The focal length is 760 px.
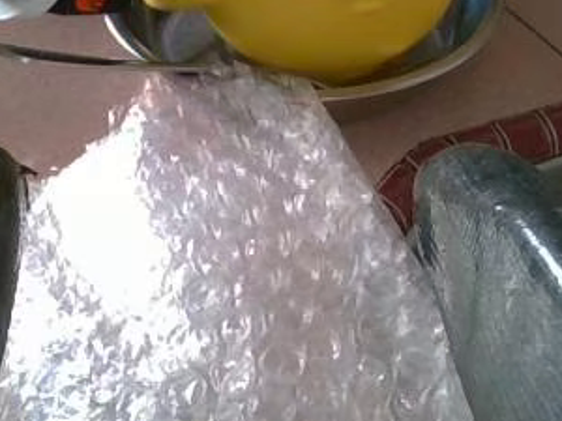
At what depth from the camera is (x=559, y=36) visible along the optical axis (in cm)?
33.0

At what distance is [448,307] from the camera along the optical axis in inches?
3.68

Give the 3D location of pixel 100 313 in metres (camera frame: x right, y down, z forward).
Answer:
(-0.046, 0.026, 0.189)

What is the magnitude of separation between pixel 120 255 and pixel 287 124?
0.06 metres

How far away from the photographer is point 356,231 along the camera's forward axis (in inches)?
7.64

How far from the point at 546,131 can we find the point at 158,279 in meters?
0.17

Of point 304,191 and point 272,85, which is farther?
point 272,85

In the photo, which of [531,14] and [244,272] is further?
[531,14]

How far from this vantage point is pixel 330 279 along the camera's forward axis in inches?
7.28

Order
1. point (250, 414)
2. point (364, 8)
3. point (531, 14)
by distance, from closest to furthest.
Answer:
point (250, 414) → point (364, 8) → point (531, 14)

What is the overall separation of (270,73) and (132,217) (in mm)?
90

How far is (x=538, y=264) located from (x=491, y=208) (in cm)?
1.1

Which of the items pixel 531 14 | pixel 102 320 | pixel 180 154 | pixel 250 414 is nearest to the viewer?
pixel 250 414

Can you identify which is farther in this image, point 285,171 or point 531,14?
point 531,14

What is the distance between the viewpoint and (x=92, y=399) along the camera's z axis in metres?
0.17

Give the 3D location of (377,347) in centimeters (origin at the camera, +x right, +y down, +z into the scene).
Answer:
(2.1, 3.0, 17.3)

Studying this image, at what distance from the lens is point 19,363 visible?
0.18m

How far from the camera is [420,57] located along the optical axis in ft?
0.97

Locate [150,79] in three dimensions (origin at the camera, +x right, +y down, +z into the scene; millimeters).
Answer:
(-50, -50, 276)

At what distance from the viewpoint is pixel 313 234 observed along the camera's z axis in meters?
0.19

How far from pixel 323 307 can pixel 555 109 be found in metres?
0.16

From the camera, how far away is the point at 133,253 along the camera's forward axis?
0.656 feet

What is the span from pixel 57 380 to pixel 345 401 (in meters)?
0.07
